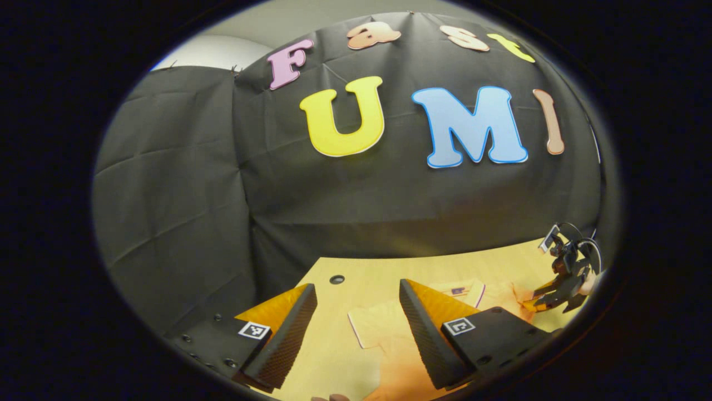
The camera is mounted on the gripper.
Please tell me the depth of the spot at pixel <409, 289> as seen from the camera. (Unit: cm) 11.8cm
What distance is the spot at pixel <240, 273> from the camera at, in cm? 71.3cm
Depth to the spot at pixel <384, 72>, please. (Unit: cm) 48.9cm
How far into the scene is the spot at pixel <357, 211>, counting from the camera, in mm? 665mm
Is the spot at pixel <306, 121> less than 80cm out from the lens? yes
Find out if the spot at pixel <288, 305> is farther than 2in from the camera yes
